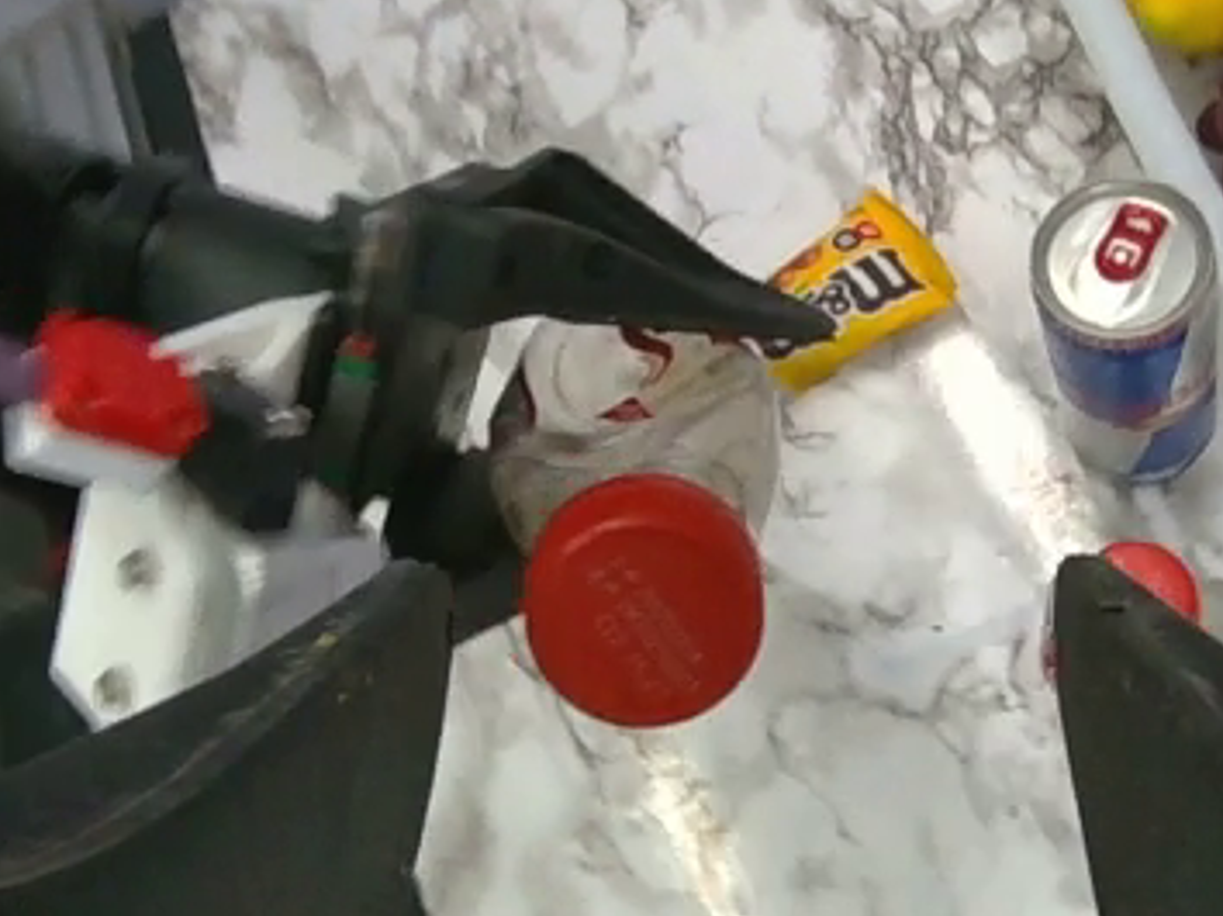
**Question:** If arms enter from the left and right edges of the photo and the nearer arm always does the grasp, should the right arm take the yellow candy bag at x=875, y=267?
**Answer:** yes

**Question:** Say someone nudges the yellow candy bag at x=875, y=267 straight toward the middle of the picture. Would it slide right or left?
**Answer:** left

